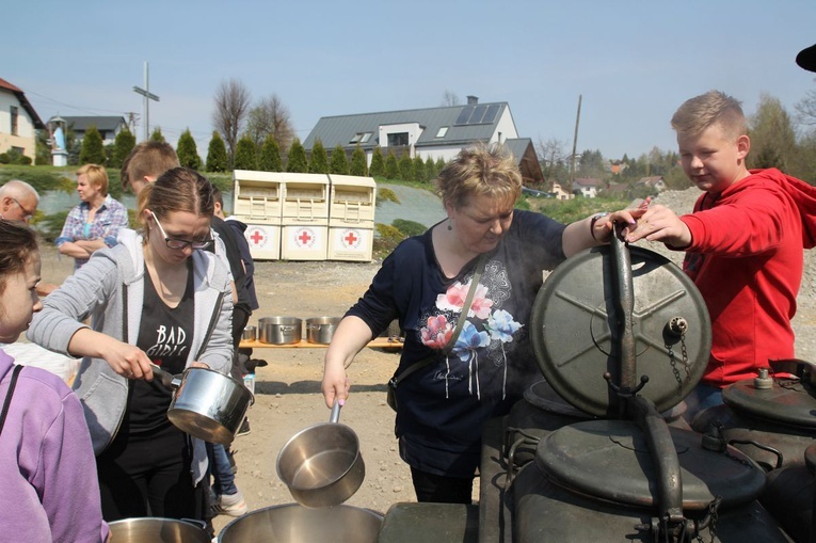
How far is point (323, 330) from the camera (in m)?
6.977
